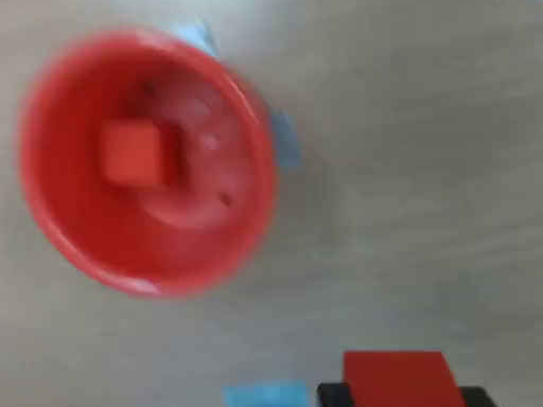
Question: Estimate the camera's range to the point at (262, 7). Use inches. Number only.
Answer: 11.3

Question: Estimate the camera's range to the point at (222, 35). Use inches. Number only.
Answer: 11.5

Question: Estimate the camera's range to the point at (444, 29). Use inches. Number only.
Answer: 11.0

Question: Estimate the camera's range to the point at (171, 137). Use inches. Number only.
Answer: 11.4

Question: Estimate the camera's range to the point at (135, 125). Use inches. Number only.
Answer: 10.8

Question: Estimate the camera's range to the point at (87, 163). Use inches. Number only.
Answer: 11.0

